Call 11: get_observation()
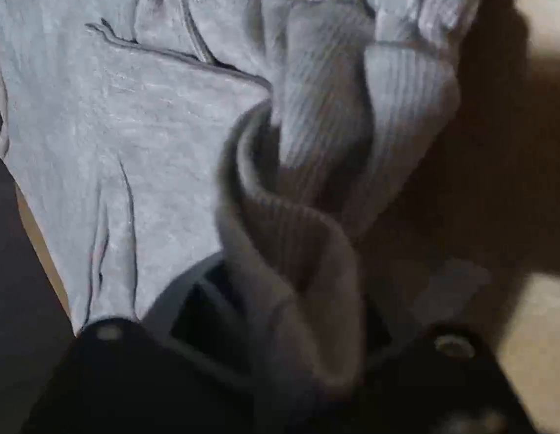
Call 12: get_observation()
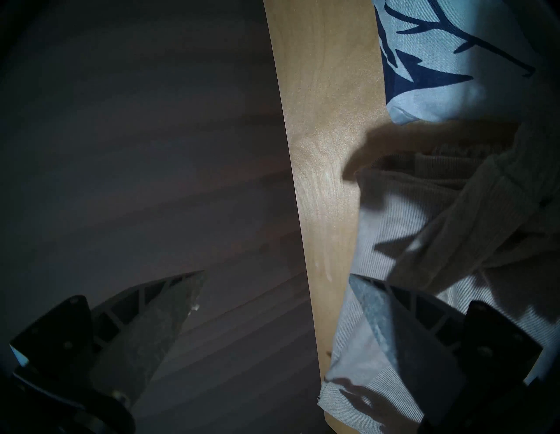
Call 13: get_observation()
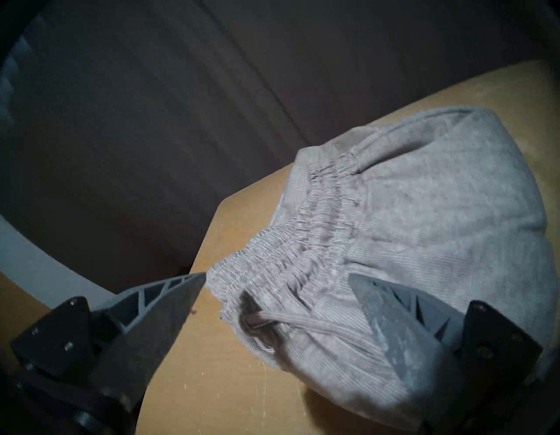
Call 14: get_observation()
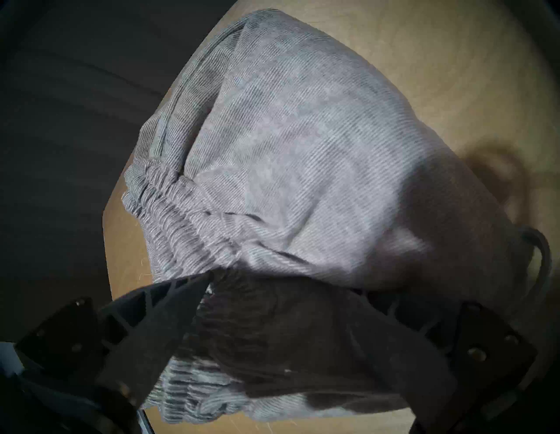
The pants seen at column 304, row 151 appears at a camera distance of 3.5 inches.
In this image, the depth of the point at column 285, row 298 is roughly 4.2 inches.
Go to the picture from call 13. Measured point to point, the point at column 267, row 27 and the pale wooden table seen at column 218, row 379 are 34.0 inches apart.
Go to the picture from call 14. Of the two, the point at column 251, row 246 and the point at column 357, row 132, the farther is the point at column 251, row 246.
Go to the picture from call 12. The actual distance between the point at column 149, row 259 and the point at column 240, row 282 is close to 13.3 inches.
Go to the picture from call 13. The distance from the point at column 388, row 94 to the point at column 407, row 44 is 6.9 inches.
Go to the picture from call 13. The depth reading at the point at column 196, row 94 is 30.9 inches.
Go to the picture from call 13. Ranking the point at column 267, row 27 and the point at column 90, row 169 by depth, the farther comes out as the point at column 90, row 169.
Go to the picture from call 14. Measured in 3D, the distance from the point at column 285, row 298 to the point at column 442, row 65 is 6.0 inches.
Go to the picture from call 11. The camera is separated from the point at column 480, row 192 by 4.5 inches.
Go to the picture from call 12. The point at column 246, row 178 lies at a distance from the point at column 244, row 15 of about 22.6 inches.
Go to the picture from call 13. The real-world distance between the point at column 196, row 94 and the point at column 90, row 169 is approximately 38.1 inches.
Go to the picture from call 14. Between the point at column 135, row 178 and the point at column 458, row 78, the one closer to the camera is the point at column 458, row 78.
